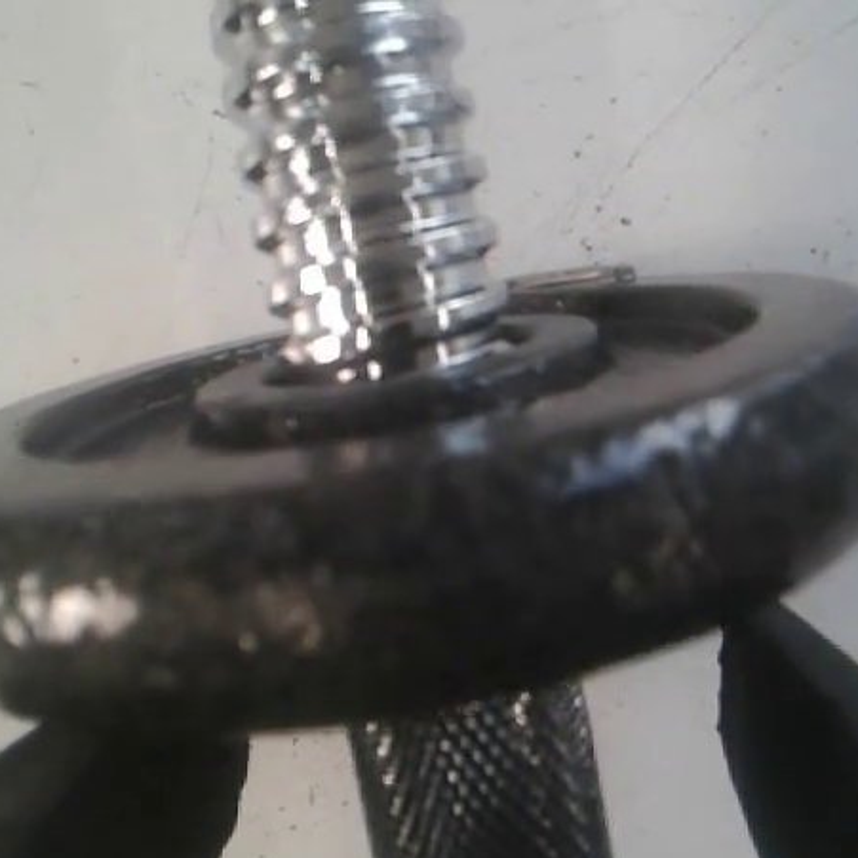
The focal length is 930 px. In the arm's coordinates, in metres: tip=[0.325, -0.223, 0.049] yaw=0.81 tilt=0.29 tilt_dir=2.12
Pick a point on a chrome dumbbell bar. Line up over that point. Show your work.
Chrome dumbbell bar: at (476, 798)
Going straight down, the gripper lands at: (485, 664)
Offset right in the picture ≈ -0.004 m
Offset up in the picture ≈ -0.002 m
Picture right, in the arm's axes = (cos(yaw), sin(yaw)) = (cos(0.81), sin(0.81)) = (0.689, 0.724)
Picture up, in the arm's axes = (-sin(yaw), cos(yaw)) = (-0.724, 0.689)
Move = offset right × picture right + offset up × picture up = -0.004 × (0.689, 0.724) + (-0.002) × (-0.724, 0.689) = (-0.001, -0.004) m
Target = tip + move = (0.325, -0.223) + (-0.001, -0.004) = (0.324, -0.227) m
Distance to move = √((-0.001)² + (-0.004)²) = 0.004 m
Already lined up (within 0.02 m)? 0.004 < 0.02, so yes
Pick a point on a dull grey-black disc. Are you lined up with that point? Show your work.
Dull grey-black disc: at (398, 550)
Going straight down, the gripper lands at: (485, 664)
Offset right in the picture ≈ -0.011 m
Offset up in the picture ≈ 0.031 m
Picture right, in the arm's axes = (cos(yaw), sin(yaw)) = (cos(0.81), sin(0.81)) = (0.689, 0.724)
Picture up, in the arm's axes = (-sin(yaw), cos(yaw)) = (-0.724, 0.689)
Move = offset right × picture right + offset up × picture up = -0.011 × (0.689, 0.724) + 0.031 × (-0.724, 0.689) = (-0.030, 0.013) m
Target = tip + move = (0.325, -0.223) + (-0.030, 0.013) = (0.295, -0.210) m
Distance to move = √((-0.030)² + 0.013²) = 0.033 m
Lined up (within 0.02 m)? 0.033 ≥ 0.02, so no
